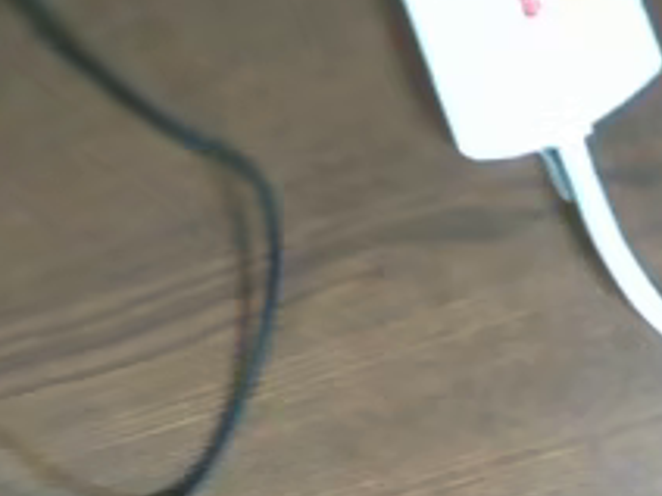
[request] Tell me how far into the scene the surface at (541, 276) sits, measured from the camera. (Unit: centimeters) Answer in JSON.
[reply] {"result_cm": 35.6}
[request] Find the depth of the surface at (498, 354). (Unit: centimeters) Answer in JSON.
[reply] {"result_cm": 35.9}
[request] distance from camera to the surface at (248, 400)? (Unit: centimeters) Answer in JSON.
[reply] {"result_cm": 37.3}
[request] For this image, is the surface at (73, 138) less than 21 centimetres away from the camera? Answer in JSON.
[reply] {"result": false}
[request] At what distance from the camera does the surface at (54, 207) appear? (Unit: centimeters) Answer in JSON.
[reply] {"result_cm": 37.9}
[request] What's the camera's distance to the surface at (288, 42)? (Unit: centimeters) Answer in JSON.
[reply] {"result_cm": 36.4}
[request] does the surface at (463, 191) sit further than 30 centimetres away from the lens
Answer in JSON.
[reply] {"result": true}
